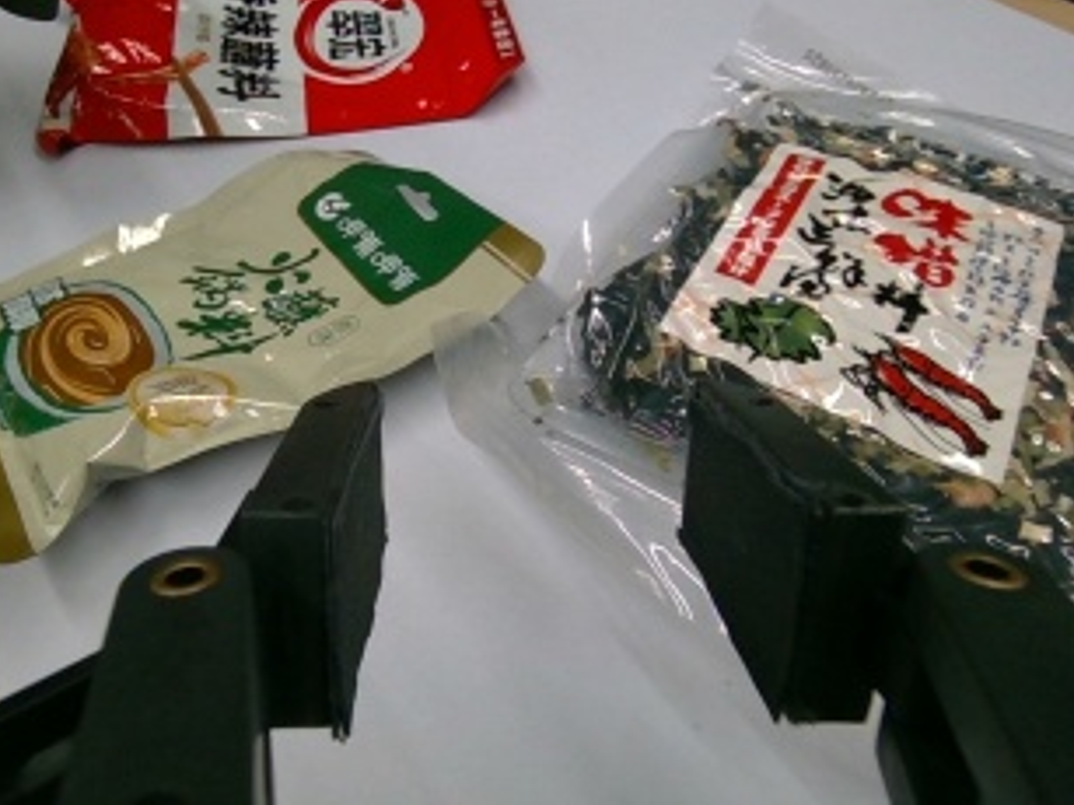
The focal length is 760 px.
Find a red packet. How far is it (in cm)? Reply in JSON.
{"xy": [274, 50], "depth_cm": 36.3}
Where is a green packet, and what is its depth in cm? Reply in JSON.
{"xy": [148, 351], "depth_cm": 23.3}
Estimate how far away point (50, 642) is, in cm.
19.4
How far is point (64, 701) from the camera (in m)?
0.07
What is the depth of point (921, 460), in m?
0.20
